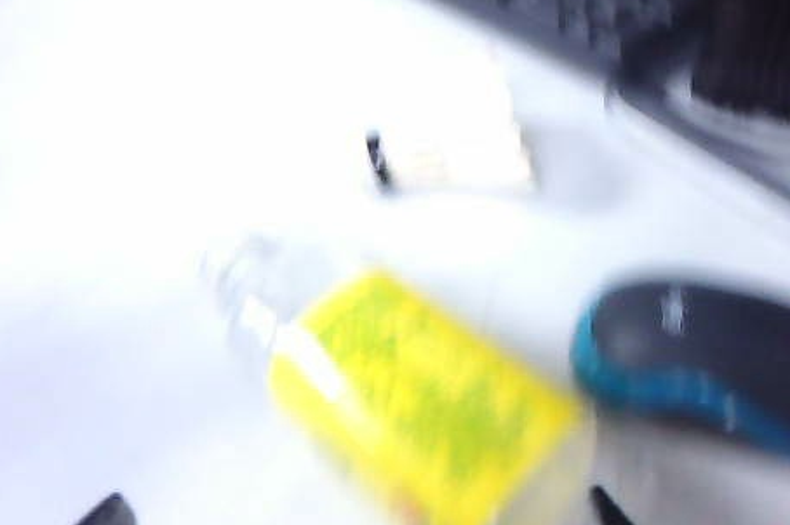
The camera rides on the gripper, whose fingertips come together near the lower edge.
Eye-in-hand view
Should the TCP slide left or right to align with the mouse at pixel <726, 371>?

right

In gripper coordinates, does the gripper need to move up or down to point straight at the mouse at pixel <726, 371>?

down

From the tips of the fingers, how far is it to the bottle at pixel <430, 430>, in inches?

4.8 in

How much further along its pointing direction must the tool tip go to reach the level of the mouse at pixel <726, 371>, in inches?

4.7 in

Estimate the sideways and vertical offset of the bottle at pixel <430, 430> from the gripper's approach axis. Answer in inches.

0.2 in right, 3.3 in down

